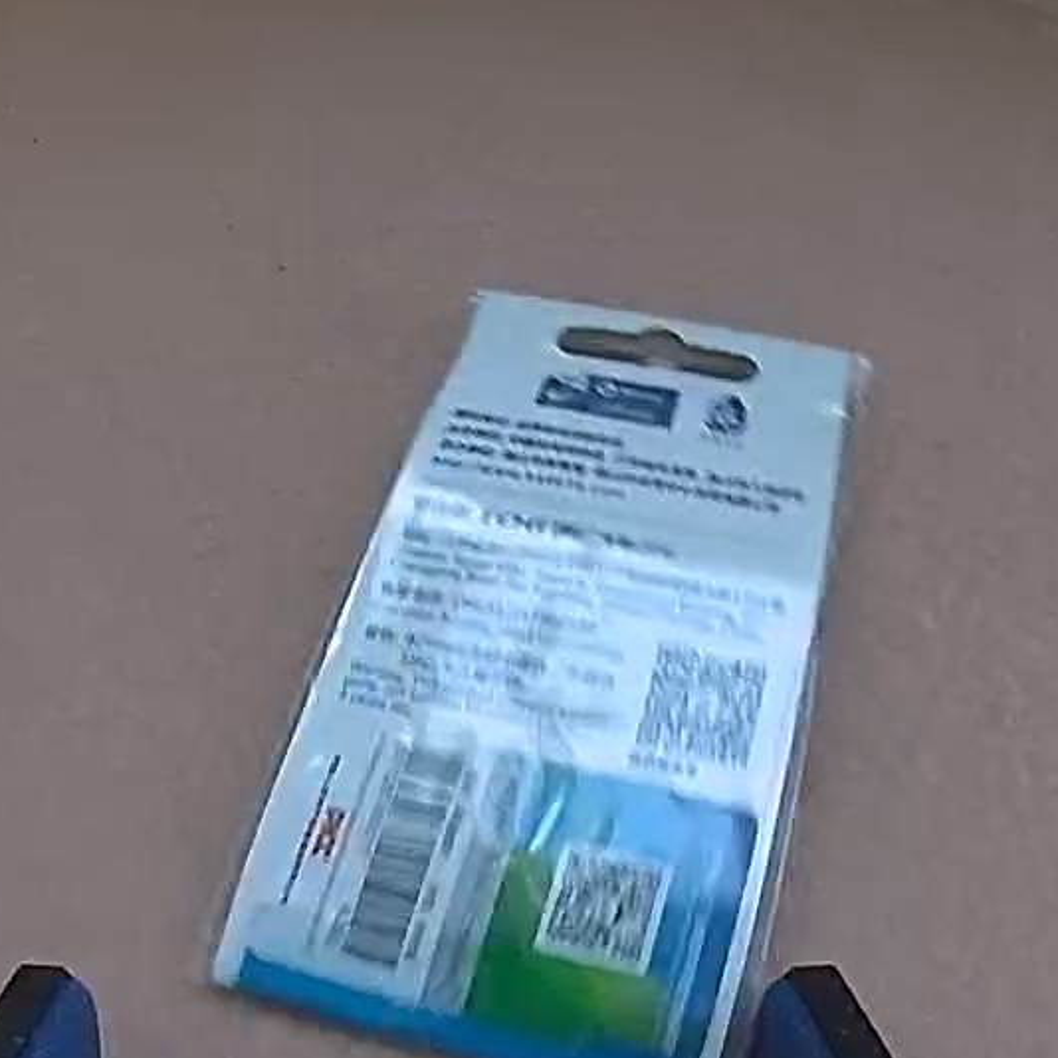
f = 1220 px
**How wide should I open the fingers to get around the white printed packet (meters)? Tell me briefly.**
Just about 0.057 metres.

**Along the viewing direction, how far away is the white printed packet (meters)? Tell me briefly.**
It's roughly 0.133 metres from the lens.

